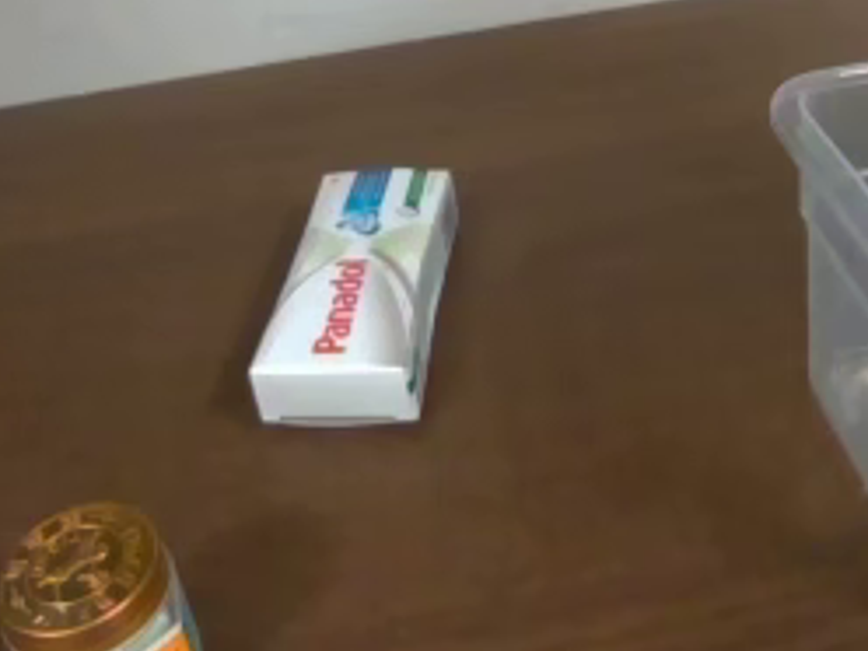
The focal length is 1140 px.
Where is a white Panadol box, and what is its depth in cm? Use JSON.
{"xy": [362, 292], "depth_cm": 37.8}
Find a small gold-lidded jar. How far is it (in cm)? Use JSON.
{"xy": [103, 628], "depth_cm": 24.8}
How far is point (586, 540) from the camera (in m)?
0.311
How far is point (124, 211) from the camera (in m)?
0.503
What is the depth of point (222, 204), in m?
0.498
